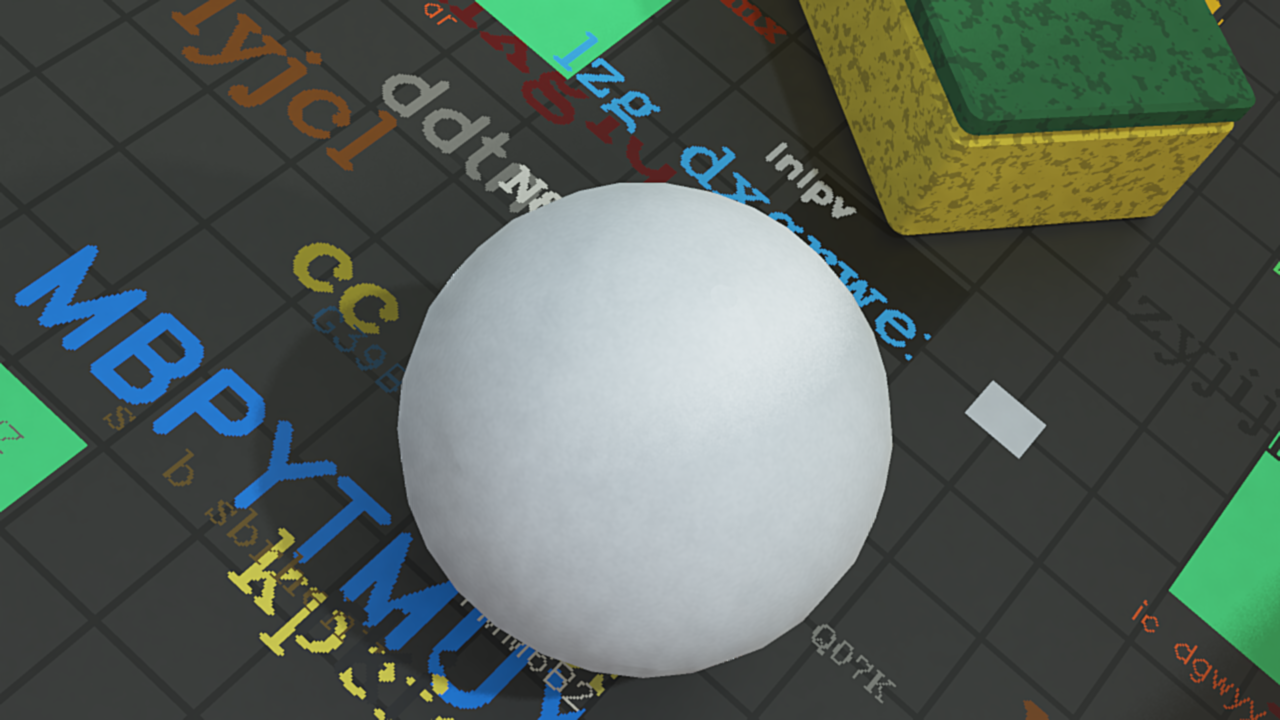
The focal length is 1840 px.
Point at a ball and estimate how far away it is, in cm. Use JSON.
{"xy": [645, 429], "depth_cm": 21.8}
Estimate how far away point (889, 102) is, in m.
0.322
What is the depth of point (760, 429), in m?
0.221
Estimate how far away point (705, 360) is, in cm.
22.0
